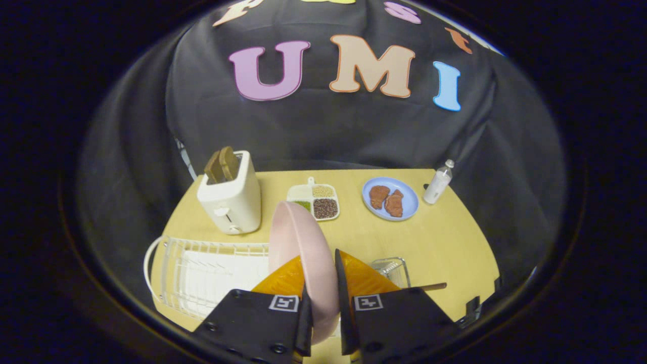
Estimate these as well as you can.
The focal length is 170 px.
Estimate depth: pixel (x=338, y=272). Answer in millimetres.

Approximately 98mm.

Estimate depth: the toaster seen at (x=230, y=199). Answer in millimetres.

Approximately 299mm.

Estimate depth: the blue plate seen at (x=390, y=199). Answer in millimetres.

Approximately 542mm.

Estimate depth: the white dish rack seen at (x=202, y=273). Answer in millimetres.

Approximately 262mm.

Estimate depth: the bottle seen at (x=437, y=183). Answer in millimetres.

Approximately 487mm.

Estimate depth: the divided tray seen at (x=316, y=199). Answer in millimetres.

Approximately 520mm.

